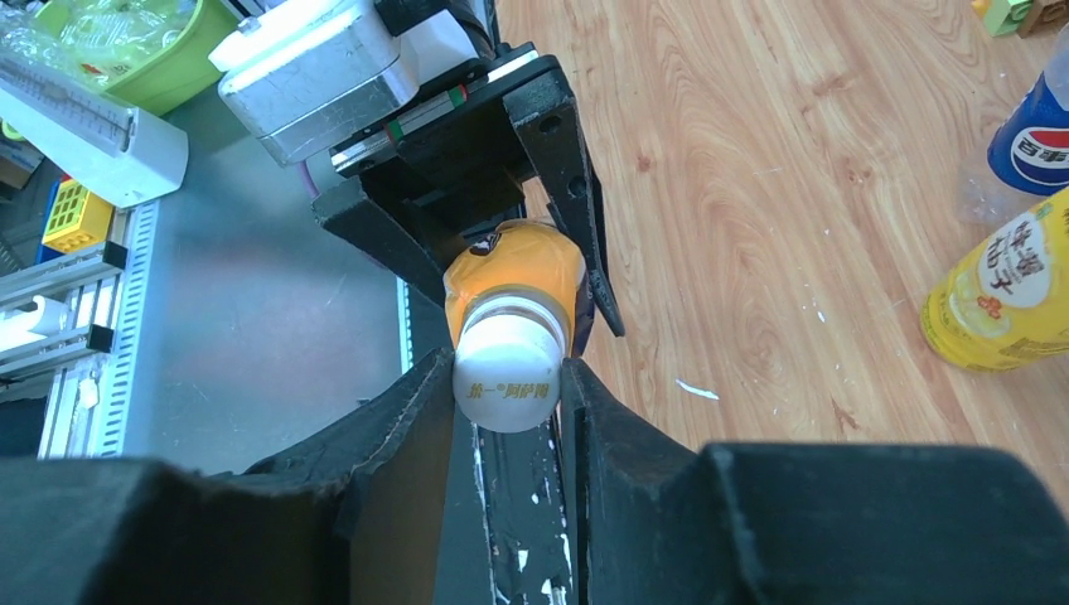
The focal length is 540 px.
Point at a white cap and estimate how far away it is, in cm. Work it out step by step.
Position in the image: (509, 352)
Opposite edges: (500, 432), (516, 296)
Size in pixels = √((516 - 500)² + (432 - 296)²) = 137 px
Physical size ≈ 3.9 cm
Depth = focal length × physical size / size in pixels = 540 × 3.9 / 137 = 15.4 cm
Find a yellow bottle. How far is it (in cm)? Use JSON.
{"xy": [996, 309], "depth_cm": 29.1}
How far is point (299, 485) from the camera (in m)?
0.056
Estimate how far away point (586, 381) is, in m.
0.119
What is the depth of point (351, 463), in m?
0.076
